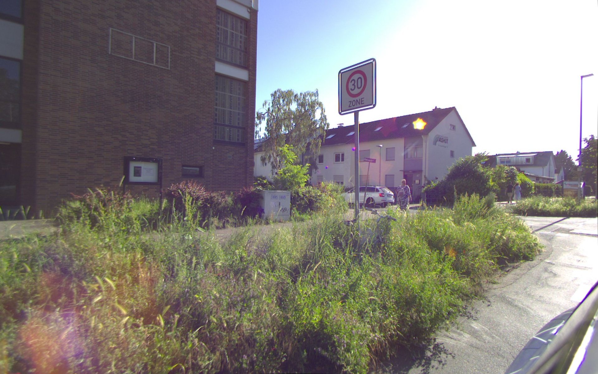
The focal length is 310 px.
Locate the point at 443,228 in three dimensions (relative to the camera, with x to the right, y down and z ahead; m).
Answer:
(2.87, 0.84, 5.98)

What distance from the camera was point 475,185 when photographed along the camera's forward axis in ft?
76.9

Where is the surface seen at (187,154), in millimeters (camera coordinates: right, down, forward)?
(-4513, -1162, 12965)

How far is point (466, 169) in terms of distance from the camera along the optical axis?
79.9 ft

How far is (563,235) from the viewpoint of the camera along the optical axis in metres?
9.34

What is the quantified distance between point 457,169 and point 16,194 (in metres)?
27.3

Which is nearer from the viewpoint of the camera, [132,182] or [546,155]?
[132,182]

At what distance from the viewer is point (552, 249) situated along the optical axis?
287 inches

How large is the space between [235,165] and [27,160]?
765 centimetres

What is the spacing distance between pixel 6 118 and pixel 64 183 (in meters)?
3.33

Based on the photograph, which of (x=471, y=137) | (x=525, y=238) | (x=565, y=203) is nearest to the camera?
(x=525, y=238)

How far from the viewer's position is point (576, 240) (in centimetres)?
870

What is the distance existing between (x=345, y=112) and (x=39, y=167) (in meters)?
10.3

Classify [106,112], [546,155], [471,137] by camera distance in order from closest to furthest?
1. [106,112]
2. [471,137]
3. [546,155]

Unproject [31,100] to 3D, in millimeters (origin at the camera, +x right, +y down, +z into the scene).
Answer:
(-9530, -2889, 11178)

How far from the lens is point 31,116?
1119 centimetres

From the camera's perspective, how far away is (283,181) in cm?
1095

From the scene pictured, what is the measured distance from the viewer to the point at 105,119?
11.0 metres

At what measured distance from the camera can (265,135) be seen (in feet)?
117

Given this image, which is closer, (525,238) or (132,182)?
(525,238)

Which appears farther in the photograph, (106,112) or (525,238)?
(106,112)

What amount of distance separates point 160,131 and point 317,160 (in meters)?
30.3

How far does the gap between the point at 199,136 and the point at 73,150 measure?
4517 millimetres
